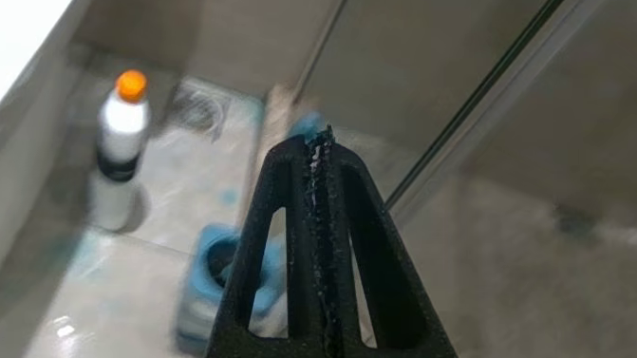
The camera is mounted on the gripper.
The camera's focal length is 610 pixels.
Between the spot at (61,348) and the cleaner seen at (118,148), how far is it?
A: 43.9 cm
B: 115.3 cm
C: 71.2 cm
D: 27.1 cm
D
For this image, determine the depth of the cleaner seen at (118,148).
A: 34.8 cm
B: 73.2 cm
B
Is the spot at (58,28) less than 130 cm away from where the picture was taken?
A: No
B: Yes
B
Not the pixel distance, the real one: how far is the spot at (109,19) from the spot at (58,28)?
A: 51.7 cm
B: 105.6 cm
A
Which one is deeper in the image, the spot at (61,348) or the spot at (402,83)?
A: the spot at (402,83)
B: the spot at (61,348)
A
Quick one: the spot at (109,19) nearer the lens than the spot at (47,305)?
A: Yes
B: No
B
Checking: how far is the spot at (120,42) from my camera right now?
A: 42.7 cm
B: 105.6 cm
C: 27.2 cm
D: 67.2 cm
B
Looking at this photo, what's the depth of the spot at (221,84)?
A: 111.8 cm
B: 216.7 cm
A
